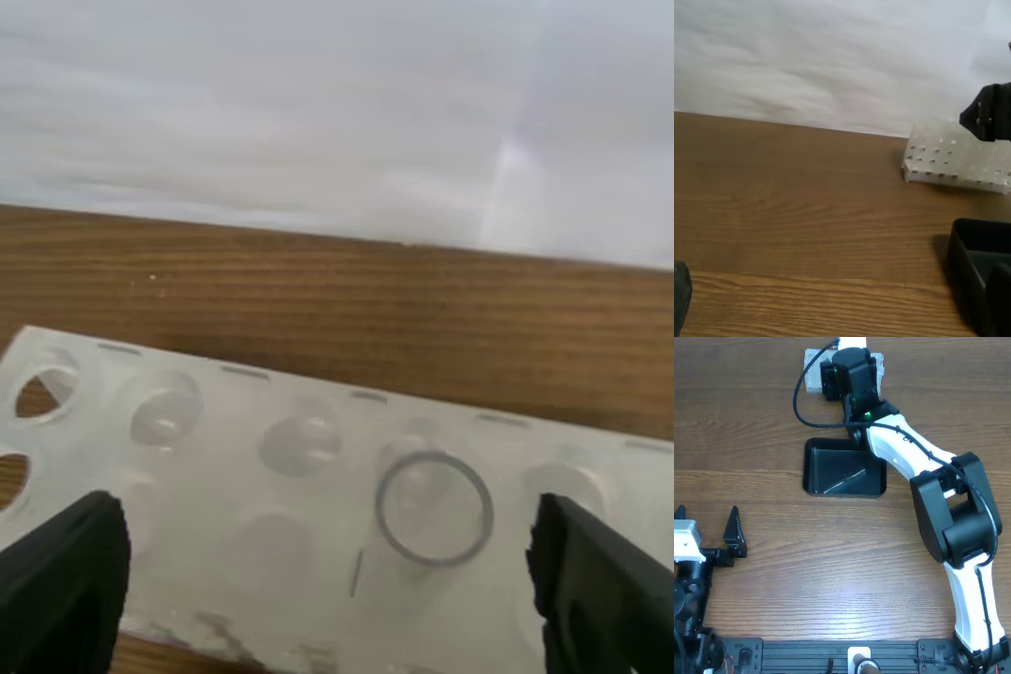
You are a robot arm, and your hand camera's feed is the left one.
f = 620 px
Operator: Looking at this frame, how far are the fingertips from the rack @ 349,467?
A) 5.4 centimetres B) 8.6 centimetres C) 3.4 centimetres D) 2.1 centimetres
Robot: C)
